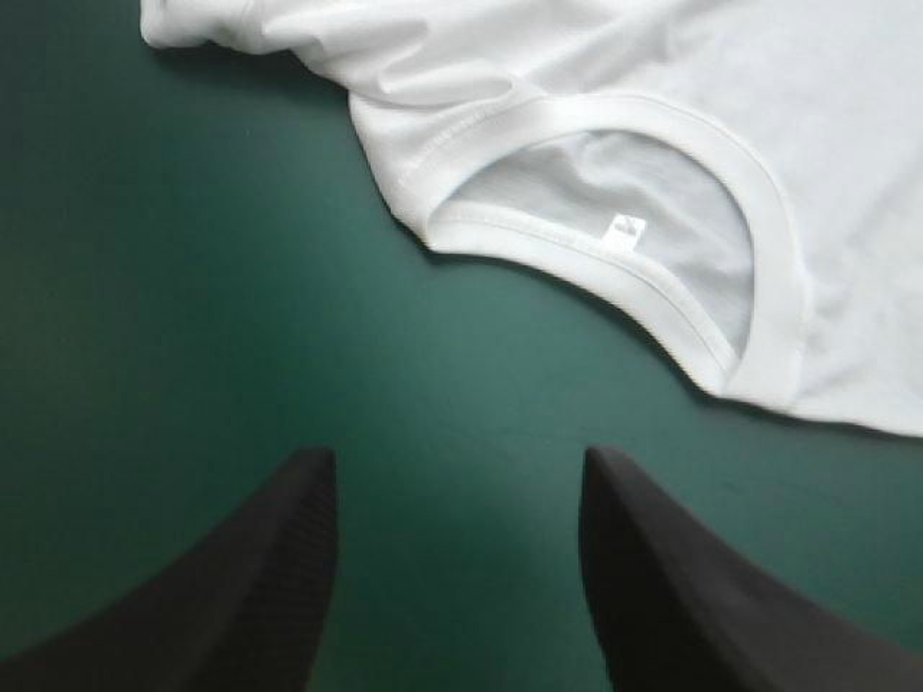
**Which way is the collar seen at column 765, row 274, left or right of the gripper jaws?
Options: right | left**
right

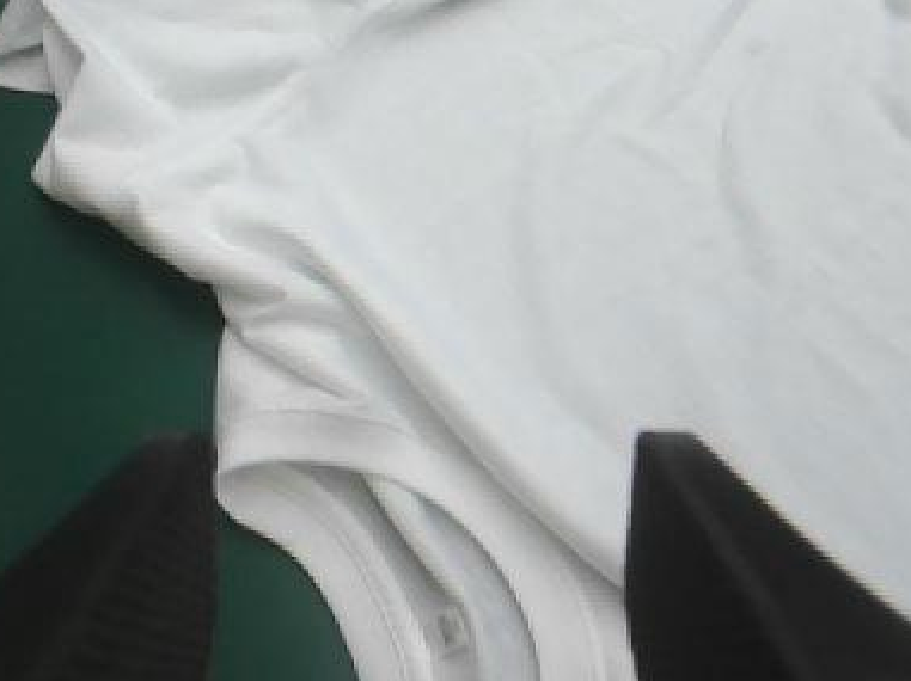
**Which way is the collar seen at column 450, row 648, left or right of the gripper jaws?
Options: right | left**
right

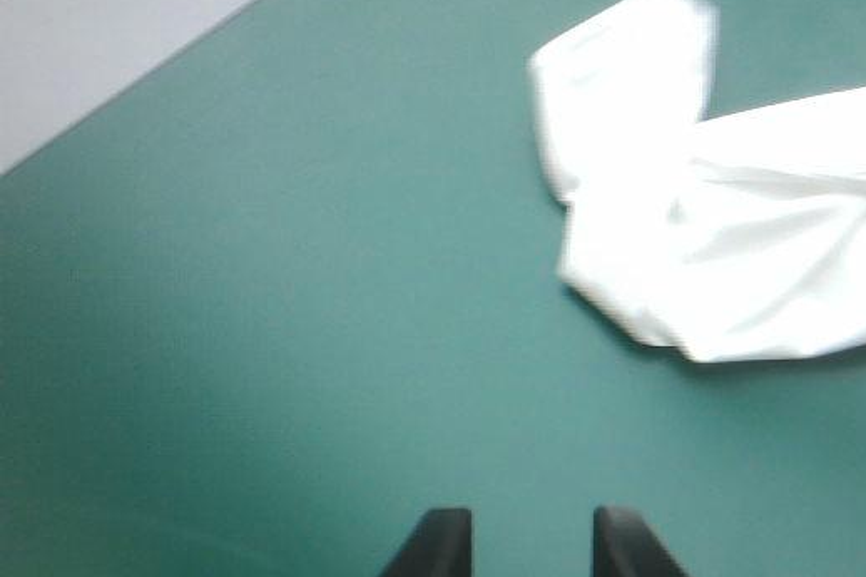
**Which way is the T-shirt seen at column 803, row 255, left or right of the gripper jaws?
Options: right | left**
right

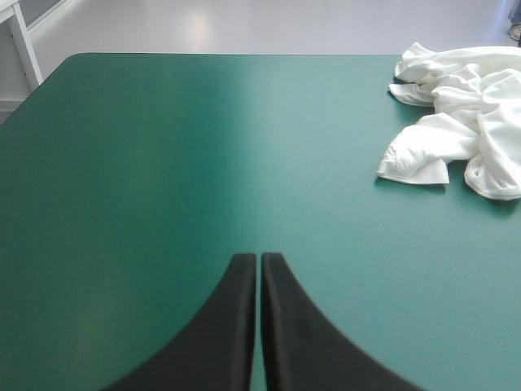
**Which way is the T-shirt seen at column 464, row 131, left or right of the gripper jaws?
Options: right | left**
right

